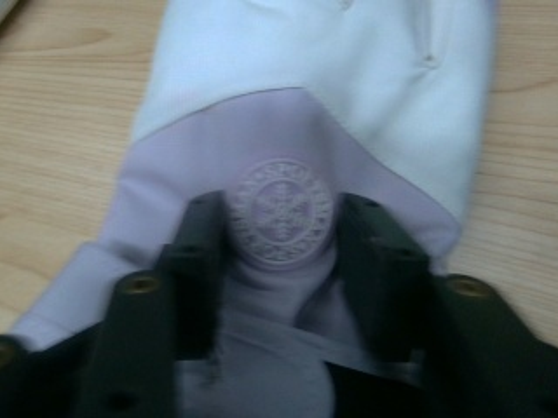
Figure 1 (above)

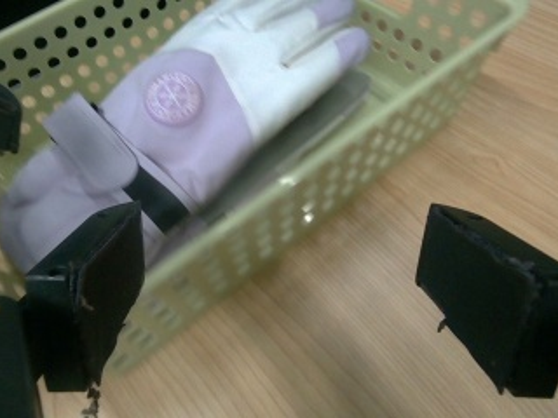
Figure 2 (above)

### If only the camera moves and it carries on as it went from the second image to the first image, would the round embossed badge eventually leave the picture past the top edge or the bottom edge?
the bottom edge

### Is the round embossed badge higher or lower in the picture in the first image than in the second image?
lower

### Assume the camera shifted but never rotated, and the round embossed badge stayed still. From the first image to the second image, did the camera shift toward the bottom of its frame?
yes

